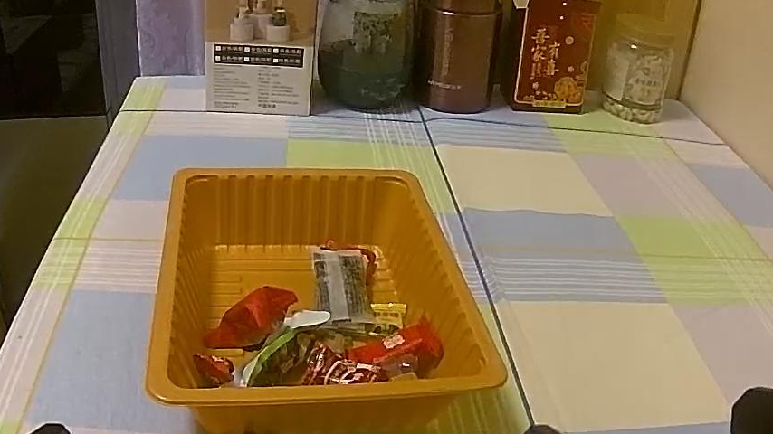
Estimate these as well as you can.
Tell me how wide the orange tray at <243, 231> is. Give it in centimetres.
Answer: Probably around 21.3cm.
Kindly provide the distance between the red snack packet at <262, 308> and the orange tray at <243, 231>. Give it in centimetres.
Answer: I get 13.9cm.
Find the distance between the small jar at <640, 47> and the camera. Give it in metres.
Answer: Depth: 0.813m.
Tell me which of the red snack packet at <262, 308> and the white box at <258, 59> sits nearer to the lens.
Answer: It looks like the red snack packet is nearer.
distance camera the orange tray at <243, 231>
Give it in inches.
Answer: 23.3in from the camera.
